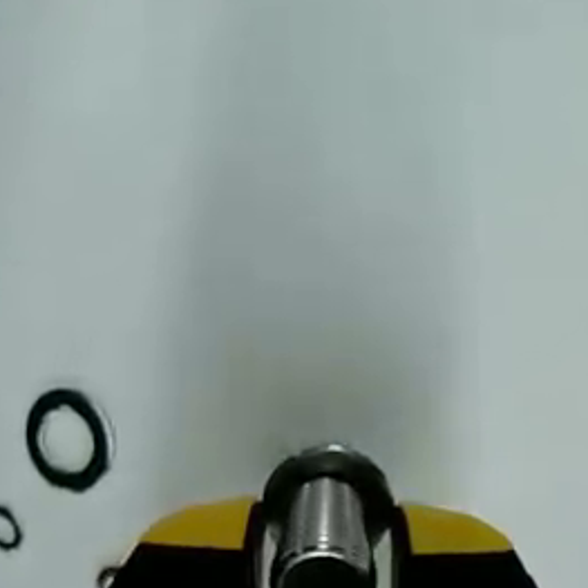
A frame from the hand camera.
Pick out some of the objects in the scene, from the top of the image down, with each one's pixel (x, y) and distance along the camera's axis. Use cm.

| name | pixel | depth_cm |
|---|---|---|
| black rubber ring | [345, 463] | 12.9 |
| black rubber ring | [68, 479] | 14.0 |

